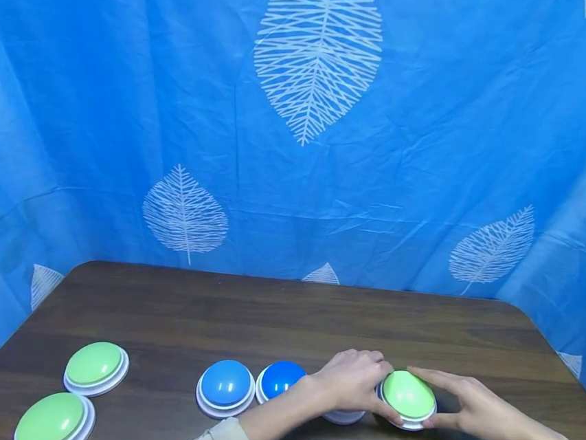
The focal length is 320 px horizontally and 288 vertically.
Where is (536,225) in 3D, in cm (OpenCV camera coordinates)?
(46.8, 1.2, 63.5)

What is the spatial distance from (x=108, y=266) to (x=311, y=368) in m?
0.491

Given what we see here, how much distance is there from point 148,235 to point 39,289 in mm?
213

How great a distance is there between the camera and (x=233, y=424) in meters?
0.358

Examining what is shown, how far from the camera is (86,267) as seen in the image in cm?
68.2

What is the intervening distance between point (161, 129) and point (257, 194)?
193 mm

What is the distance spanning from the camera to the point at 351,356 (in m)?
0.475

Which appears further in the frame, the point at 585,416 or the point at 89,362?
the point at 585,416

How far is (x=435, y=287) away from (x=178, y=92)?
2.208 ft

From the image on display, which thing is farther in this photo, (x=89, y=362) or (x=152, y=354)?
(x=152, y=354)

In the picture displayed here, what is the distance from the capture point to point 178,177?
21.71 inches

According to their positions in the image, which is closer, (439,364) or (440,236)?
(439,364)

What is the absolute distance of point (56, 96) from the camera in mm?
469

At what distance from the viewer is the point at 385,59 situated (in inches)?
17.11

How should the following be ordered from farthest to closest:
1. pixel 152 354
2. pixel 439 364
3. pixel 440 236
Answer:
1. pixel 440 236
2. pixel 439 364
3. pixel 152 354

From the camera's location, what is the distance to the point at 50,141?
512 millimetres

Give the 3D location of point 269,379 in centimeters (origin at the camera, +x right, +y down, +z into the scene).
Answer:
(-3.6, 27.2, 49.0)

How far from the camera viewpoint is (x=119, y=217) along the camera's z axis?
2.009 ft

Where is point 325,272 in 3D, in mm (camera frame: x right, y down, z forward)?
(71, 130, 711)

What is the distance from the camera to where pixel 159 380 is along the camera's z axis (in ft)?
1.608

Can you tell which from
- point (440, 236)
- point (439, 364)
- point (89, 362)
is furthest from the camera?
point (440, 236)

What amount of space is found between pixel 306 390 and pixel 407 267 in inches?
15.08

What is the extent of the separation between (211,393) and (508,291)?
0.676 metres
